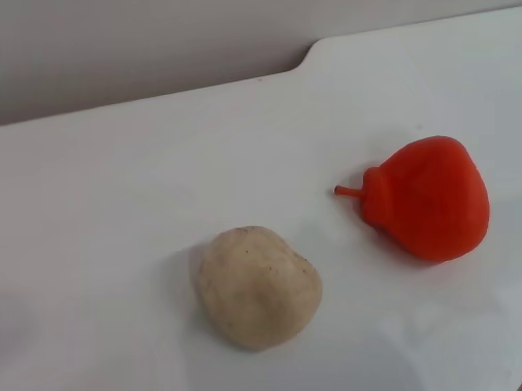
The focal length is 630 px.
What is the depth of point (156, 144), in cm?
37.3
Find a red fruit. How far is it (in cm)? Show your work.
Location: (433, 198)
Edge pixels: (391, 156), (452, 259)
Apparent span = √((452 - 391)² + (259 - 156)²) = 120 px
Physical span ≈ 8.0 cm
Distance from the camera = focal length × physical span / apparent span = 630 × 8.0 / 120 = 42.0 cm
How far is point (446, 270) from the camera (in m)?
0.432
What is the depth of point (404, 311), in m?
0.395
